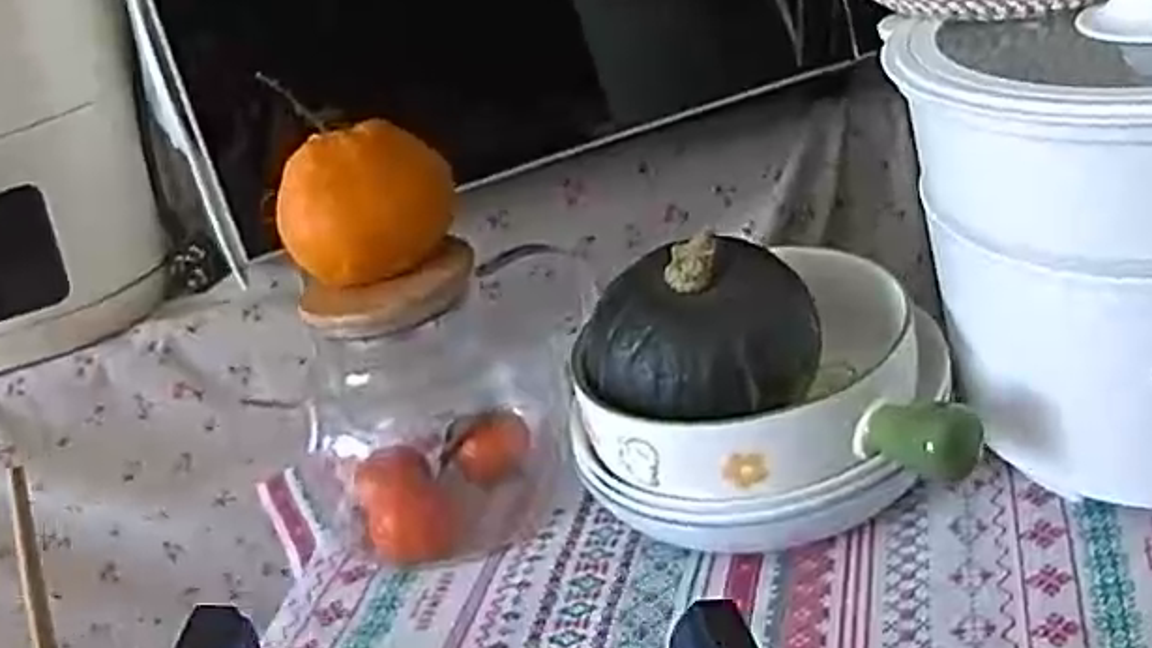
Moving the squash near (707, 328) toward the white pot near (1122, 386): is that a move to the left or to the right in this view?
A. left
B. right

B

Is the squash near (707, 328) narrow enough for the jaws at an opening of 2 in?
A. No
B. Yes

A

